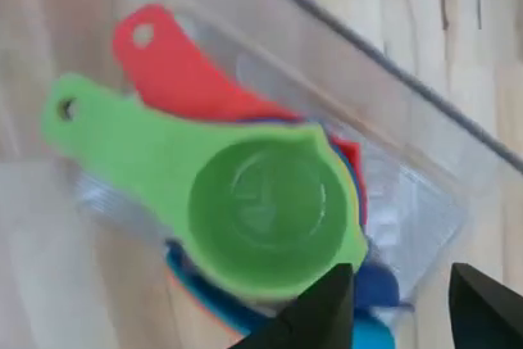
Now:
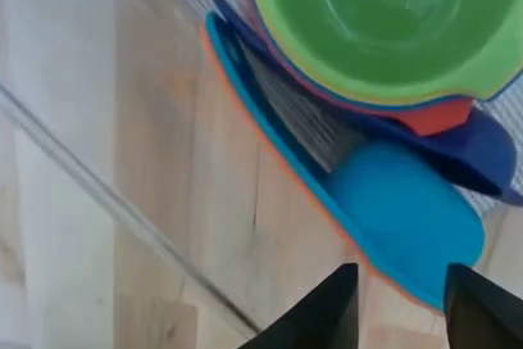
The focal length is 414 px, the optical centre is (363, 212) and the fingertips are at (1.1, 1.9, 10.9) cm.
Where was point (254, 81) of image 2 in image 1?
[204, 283]
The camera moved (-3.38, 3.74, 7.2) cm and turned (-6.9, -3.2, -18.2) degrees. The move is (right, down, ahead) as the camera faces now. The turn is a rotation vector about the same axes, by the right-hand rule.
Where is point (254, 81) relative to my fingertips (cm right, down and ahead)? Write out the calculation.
Same point in image 1: (204, 283)
Lens distortion: small
Corrected for the turn = (204, 283) rotated by (6.9, 3.2, 18.2) degrees = (225, 184)
Disparity in y = 184 − 81 = 103 px
Pixels from centre = 184 − 212 = -28 px
Depth = (focal length × move down − pixels from centre × move ahead) ÷ disparity = (414 × 3.74 − (-28) × 7.2) ÷ 103 = (1548.36 − (-201.6)) ÷ 103 = 1749.96 ÷ 103 = 17.0 cm
Right of the camera = (x − centre x) × depth ÷ focal length = (254 − 363) × 17.0 ÷ 414 = -4.5 cm
Down from the camera = (y − centre y) × depth ÷ focal length = (81 − 212) × 17.0 ÷ 414 = -5.4 cm
Offset = (right, down, depth) − fingertips = (-4.5, -5.4, 17.0) − (1.1, 1.9, 10.9) = (-5.6, -7.3, 6.1) cm
Would the fingertips close on that exact spot? no
